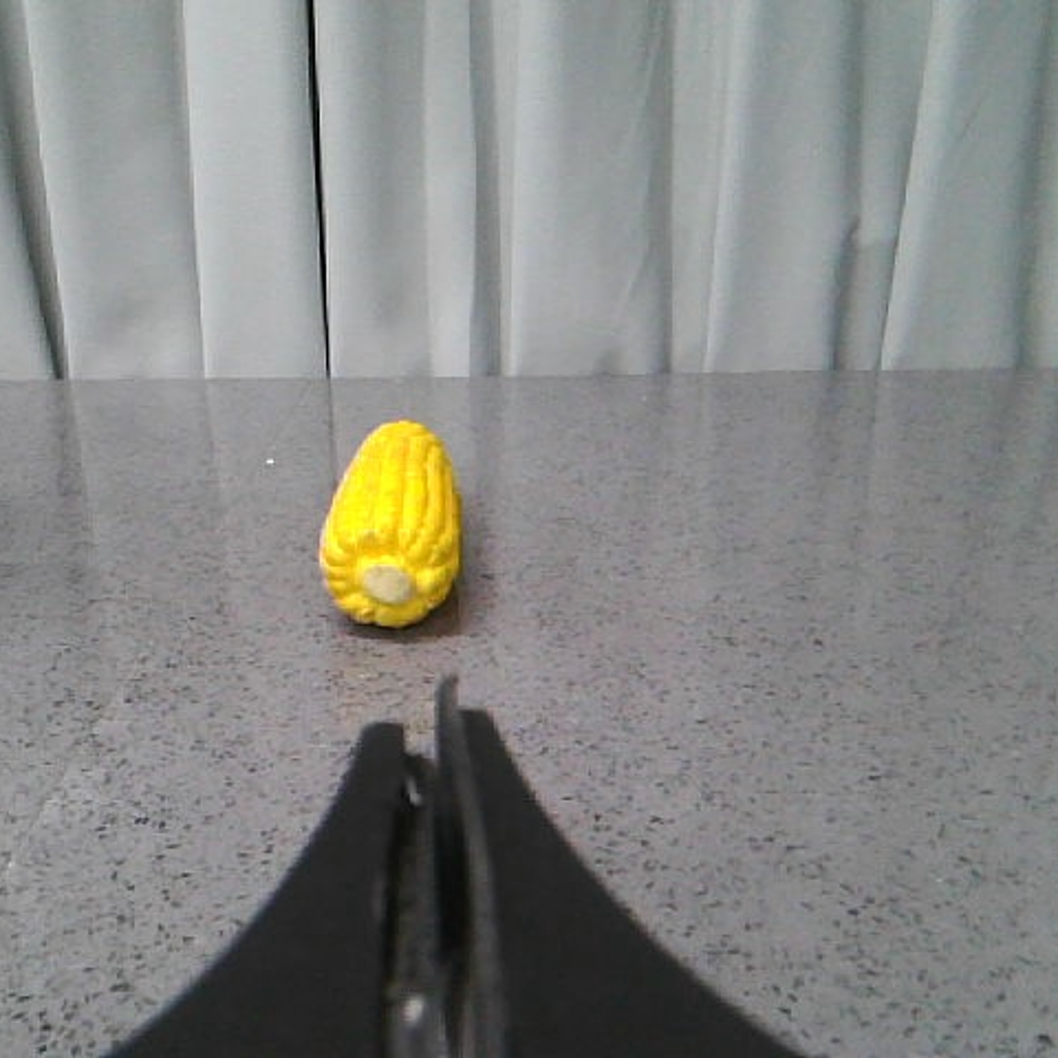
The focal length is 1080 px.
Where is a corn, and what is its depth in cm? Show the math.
Pixel: (389, 549)
Edge pixels: (325, 524), (459, 524)
Size in the image = 459 - 325 = 134 px
Real size ≈ 5.0 cm
Depth = focal length * real size / size in the image = 1080 * 5.0 / 134 = 40.3 cm
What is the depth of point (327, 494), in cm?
54.3
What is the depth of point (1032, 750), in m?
0.313
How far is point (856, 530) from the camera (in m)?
0.479
